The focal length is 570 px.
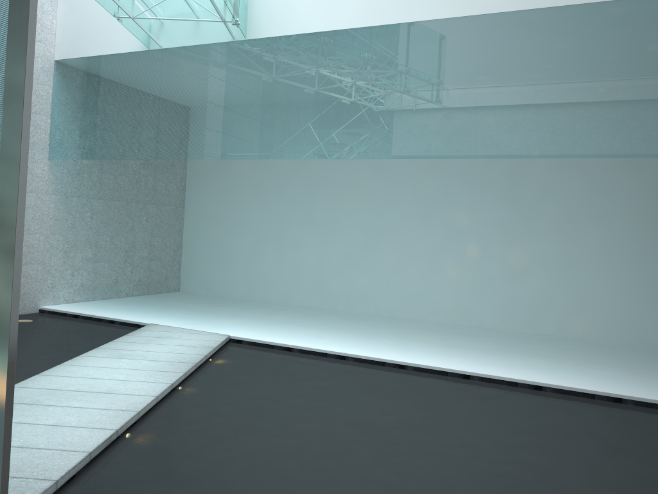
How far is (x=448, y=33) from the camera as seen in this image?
14.2 feet

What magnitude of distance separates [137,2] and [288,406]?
389cm

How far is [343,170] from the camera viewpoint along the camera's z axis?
7174mm

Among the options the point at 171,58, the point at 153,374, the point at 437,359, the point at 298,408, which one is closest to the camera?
the point at 298,408

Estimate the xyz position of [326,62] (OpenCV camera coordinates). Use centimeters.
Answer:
(-2, -138, 477)

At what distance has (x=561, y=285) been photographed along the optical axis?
6.07 meters

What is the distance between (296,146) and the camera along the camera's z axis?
486 cm

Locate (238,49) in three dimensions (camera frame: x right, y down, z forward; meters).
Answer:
(-0.81, -1.60, 5.14)

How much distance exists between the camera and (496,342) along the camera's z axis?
5.47 metres

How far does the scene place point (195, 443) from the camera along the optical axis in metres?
2.68

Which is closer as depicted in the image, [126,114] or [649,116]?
[649,116]

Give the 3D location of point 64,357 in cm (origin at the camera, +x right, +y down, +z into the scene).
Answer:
(-195, 96, 419)

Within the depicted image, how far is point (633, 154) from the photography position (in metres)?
3.79

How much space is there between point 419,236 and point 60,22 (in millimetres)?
4606

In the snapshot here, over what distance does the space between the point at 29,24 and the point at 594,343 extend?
566 cm

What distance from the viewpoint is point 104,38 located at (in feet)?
19.1

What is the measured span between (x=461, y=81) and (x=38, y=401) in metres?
3.48

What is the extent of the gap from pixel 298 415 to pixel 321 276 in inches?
162

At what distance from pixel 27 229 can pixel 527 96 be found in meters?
5.01

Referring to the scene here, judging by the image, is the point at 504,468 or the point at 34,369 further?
the point at 34,369

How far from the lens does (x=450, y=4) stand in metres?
4.34

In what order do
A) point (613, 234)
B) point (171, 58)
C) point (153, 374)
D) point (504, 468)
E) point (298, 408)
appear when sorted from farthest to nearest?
point (613, 234) > point (171, 58) > point (153, 374) > point (298, 408) > point (504, 468)

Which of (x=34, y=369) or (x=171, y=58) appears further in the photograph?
(x=171, y=58)
